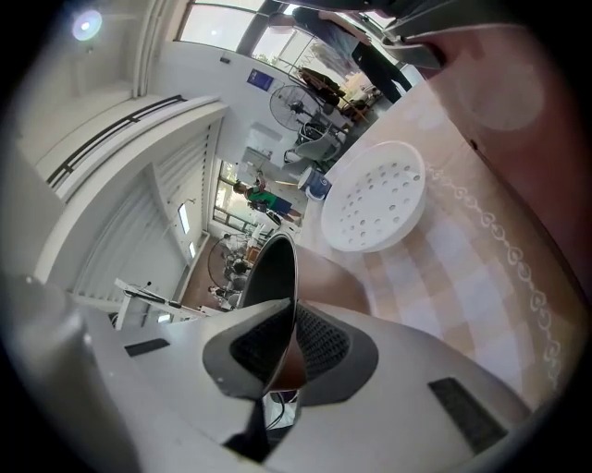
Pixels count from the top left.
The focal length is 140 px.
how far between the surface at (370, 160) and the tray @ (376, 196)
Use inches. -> Around 3.4 inches.
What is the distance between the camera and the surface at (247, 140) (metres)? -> The camera is 2.422 metres from the surface at (247, 140).
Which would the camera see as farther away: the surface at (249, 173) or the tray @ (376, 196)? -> The farther one is the surface at (249, 173).
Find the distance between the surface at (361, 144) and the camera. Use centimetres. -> It's 35.8 centimetres away.
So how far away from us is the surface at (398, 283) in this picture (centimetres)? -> Looks like 16.0 centimetres.
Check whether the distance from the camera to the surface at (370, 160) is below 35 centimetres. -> Yep.
